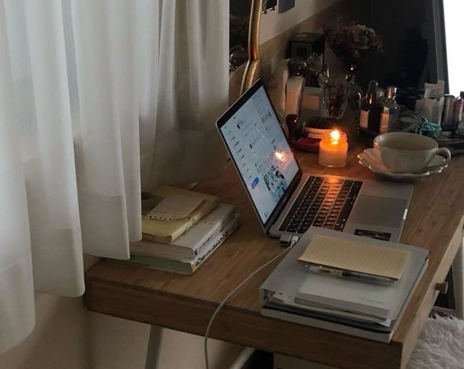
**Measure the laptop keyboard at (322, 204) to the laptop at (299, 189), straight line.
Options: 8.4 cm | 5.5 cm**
8.4 cm

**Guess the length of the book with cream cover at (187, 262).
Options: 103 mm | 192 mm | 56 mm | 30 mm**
192 mm

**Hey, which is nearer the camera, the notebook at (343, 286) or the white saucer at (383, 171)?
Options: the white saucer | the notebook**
the notebook

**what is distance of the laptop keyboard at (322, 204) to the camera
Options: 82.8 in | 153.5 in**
82.8 in

